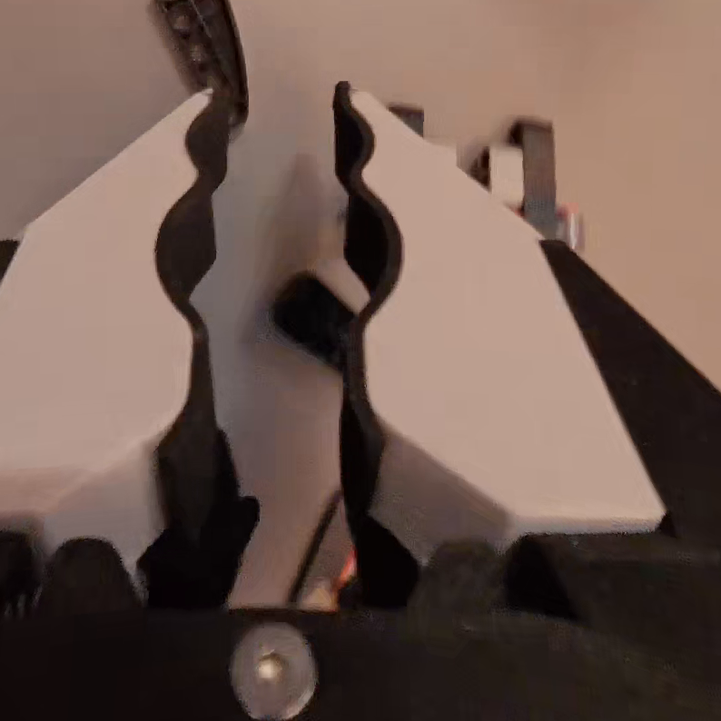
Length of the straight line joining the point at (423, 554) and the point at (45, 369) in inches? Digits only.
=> 1.7
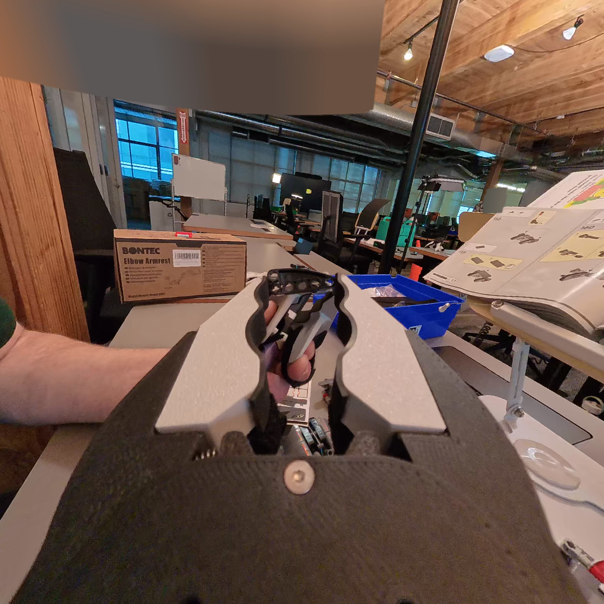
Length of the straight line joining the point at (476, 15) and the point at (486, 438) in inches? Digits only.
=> 202.5
